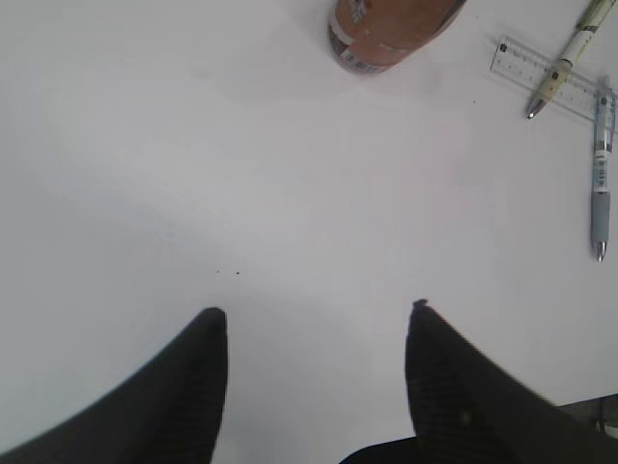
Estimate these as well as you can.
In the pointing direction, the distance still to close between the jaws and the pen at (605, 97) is 289 millimeters.
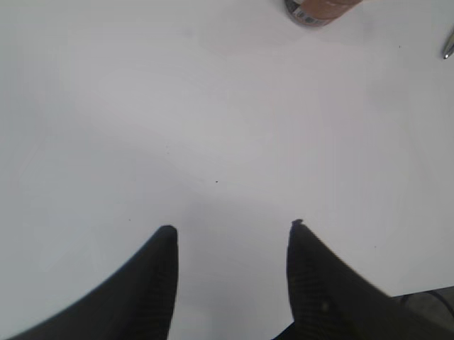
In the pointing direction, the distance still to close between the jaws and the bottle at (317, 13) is 195 millimeters.
